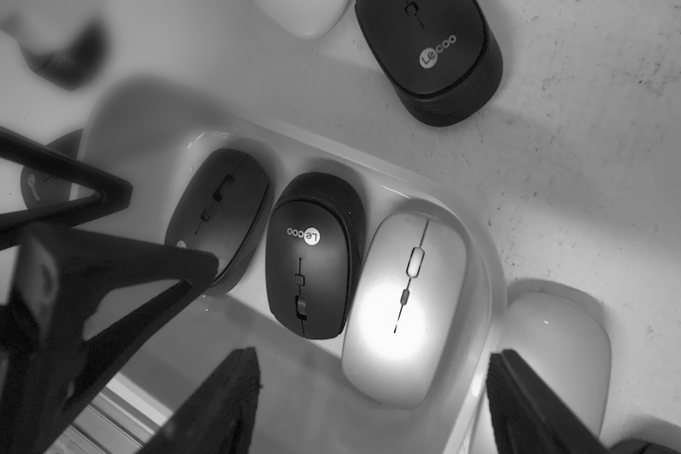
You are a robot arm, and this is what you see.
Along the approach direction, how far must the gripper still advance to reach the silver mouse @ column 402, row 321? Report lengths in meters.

0.069

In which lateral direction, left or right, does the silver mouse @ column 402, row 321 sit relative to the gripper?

right

